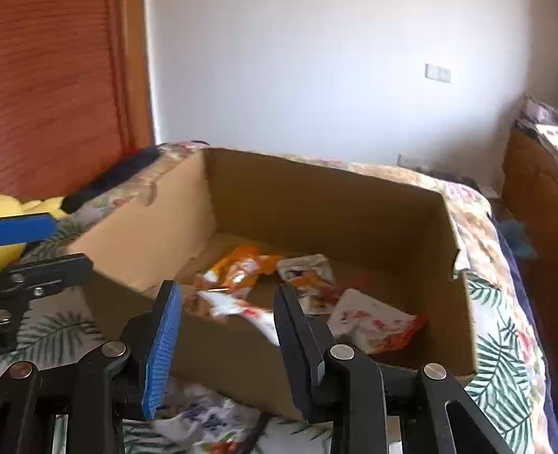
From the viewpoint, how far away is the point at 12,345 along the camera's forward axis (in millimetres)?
87

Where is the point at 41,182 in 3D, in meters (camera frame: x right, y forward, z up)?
(-0.746, 0.793, 0.136)

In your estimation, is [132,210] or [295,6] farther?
[295,6]

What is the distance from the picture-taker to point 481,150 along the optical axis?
1.76 m

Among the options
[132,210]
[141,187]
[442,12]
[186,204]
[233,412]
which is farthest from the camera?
[442,12]

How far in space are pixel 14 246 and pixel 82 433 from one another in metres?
0.73

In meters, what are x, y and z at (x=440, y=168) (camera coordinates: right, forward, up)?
(1.097, 1.915, 0.369)

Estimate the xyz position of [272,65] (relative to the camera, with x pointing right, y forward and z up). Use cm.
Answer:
(-1.6, 181.9, 100.6)

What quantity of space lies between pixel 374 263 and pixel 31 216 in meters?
0.37

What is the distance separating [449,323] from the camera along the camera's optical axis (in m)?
0.21

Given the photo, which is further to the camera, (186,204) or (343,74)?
(343,74)

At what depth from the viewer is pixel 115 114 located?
1.08 metres

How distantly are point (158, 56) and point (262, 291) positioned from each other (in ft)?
7.15

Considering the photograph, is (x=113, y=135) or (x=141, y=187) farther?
(x=113, y=135)

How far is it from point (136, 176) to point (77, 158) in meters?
0.24

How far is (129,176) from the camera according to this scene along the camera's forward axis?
3.249ft

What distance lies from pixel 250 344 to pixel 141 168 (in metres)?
1.05

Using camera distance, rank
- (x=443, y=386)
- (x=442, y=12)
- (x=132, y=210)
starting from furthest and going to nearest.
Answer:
(x=442, y=12)
(x=132, y=210)
(x=443, y=386)

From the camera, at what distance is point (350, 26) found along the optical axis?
5.167ft

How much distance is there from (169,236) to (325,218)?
18.7cm

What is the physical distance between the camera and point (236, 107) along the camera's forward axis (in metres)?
2.03

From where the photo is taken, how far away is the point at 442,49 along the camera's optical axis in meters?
1.50

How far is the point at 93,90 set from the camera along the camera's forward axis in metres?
0.93
